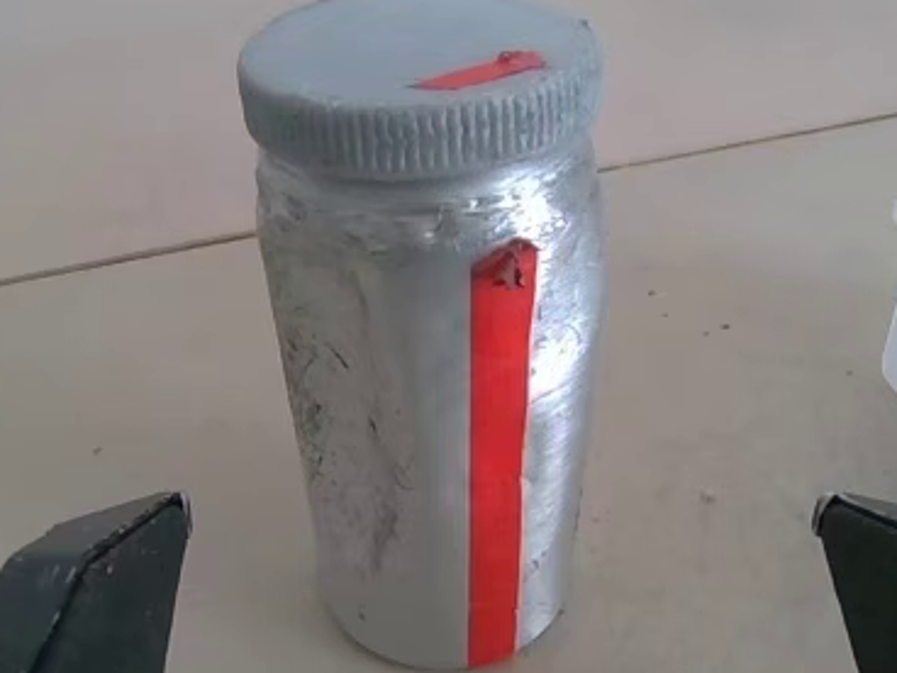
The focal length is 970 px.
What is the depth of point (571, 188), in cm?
12.9
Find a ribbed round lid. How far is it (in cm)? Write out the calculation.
Location: (383, 86)
Endpoints: (240, 84), (598, 84)
Apparent size = 598 - 240 = 358 px
Actual size ≈ 4.6 cm
Distance from the camera = focal length * actual size / apparent size = 970 * 4.6 / 358 = 12.5 cm
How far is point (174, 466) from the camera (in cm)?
22.7
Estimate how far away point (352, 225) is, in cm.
12.5
